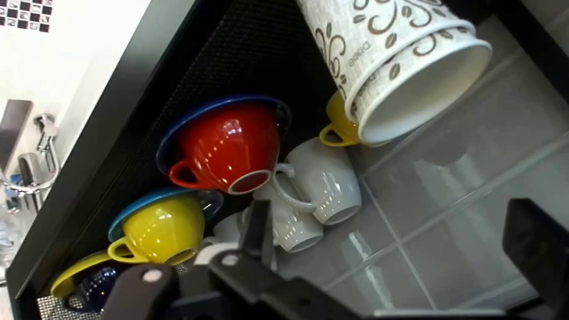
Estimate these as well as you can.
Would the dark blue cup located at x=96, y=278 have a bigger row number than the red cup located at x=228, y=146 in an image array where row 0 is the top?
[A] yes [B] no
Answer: A
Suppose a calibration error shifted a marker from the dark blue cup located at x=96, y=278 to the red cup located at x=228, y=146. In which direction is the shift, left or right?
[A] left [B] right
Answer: B
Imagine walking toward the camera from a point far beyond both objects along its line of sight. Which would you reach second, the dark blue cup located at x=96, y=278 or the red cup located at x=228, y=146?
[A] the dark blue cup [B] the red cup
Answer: B
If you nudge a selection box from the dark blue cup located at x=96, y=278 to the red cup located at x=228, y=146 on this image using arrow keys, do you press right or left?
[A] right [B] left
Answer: A
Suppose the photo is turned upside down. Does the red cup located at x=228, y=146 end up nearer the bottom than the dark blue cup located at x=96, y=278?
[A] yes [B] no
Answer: A
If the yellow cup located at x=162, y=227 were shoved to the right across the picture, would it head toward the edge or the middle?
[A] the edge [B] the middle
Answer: B
